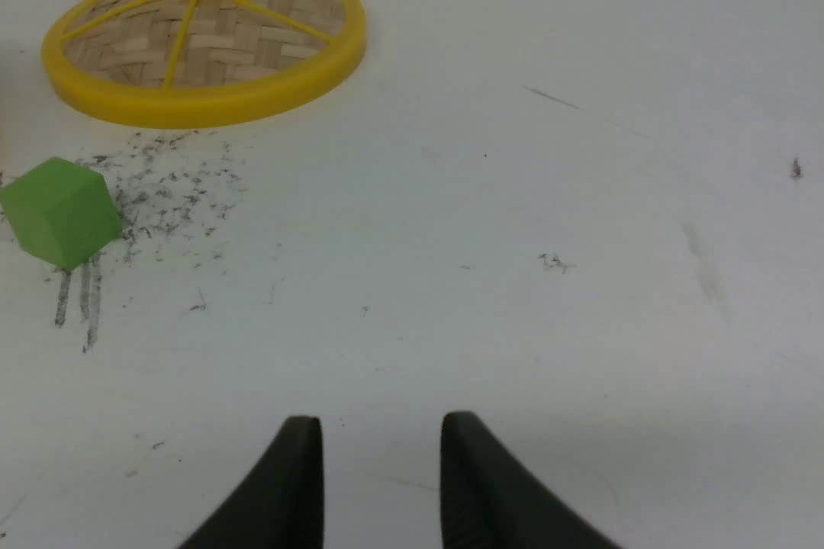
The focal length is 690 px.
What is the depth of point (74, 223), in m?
0.320
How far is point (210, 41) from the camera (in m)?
0.441
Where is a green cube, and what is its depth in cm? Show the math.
Pixel: (59, 207)
Opposite edges: (36, 167), (89, 258)
Size in the image = sqrt((89 - 36)**2 + (258 - 167)**2) = 105 px
Real size ~ 4.8 cm
Distance = focal length * real size / size in the image = 690 * 4.8 / 105 = 31.5 cm
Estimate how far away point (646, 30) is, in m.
0.483
